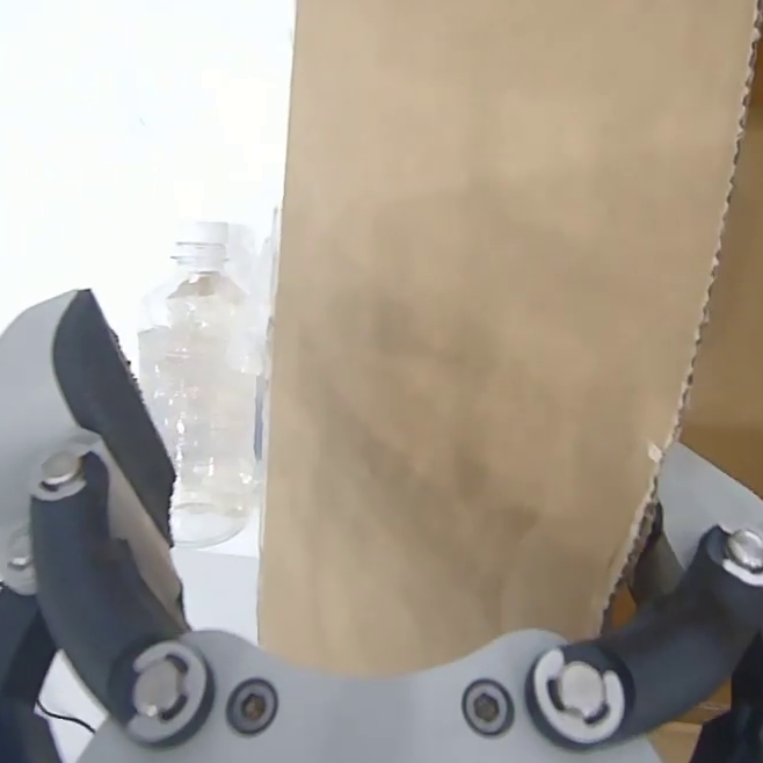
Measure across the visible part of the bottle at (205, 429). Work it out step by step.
Actual span ≈ 19.8 cm
Opposite edges: (178, 241), (222, 541)
Span in pixels = √((222 − 178)² + (541 − 241)²) = 303 px
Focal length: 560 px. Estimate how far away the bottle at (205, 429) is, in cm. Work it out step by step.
Distance from the camera = focal length × actual span / span in pixels = 560 × 19.8 / 303 = 36.6 cm
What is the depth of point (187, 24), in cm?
31.6
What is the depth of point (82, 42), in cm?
32.5
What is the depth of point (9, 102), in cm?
33.8
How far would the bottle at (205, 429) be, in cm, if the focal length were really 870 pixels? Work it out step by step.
Distance from the camera = focal length × actual span / span in pixels = 870 × 19.8 / 303 = 56.9 cm
